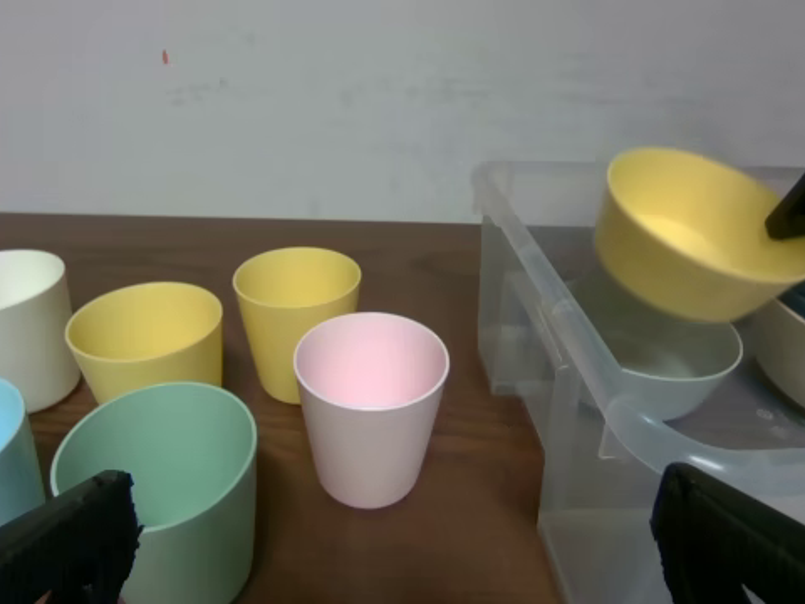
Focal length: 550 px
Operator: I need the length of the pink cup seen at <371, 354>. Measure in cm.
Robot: Approximately 9.9 cm
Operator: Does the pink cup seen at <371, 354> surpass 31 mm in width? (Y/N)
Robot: Y
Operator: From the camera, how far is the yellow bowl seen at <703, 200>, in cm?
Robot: Approximately 33.0 cm
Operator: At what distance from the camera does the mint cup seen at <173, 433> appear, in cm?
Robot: Approximately 25.2 cm
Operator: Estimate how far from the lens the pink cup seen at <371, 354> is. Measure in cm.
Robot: Approximately 30.4 cm
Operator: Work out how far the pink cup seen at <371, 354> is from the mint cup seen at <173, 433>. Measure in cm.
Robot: Approximately 10.9 cm
